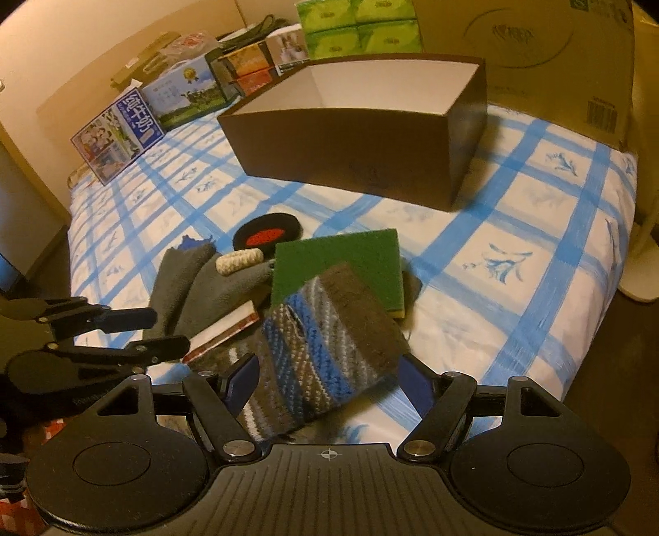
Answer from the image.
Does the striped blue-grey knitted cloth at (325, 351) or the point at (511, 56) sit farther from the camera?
The point at (511, 56).

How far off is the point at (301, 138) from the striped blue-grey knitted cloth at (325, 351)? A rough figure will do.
Approximately 27 centimetres.

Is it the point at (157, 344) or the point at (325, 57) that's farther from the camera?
The point at (325, 57).

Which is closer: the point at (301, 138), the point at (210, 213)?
The point at (301, 138).

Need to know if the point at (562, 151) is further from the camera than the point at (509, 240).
Yes.

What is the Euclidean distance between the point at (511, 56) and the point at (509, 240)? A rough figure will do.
Approximately 36 centimetres.

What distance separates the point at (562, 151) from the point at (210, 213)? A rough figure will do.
Approximately 55 centimetres.

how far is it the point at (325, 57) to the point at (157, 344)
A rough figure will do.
Approximately 69 centimetres.

